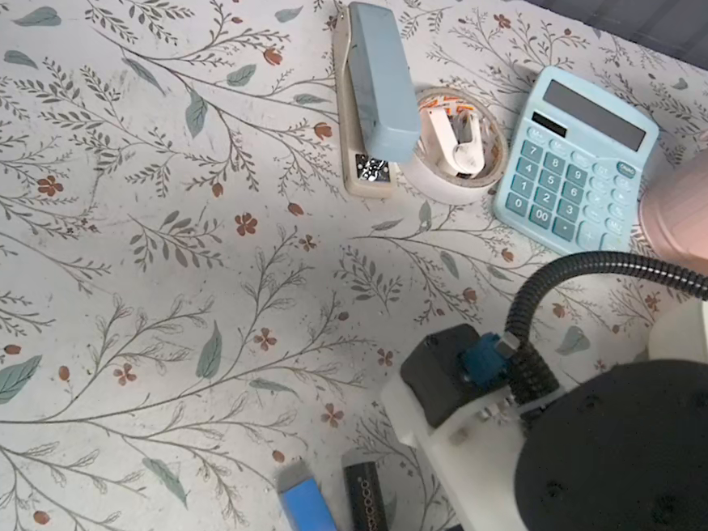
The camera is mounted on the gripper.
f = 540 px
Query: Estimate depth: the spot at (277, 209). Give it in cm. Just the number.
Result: 38.8
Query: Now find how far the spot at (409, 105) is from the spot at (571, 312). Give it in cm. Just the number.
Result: 19.9
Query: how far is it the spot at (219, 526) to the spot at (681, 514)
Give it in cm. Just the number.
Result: 24.6
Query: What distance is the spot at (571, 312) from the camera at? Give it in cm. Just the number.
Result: 44.0
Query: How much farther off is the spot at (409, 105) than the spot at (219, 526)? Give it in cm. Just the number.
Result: 9.1
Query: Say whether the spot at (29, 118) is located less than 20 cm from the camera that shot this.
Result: No
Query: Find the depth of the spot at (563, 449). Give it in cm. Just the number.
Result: 13.9
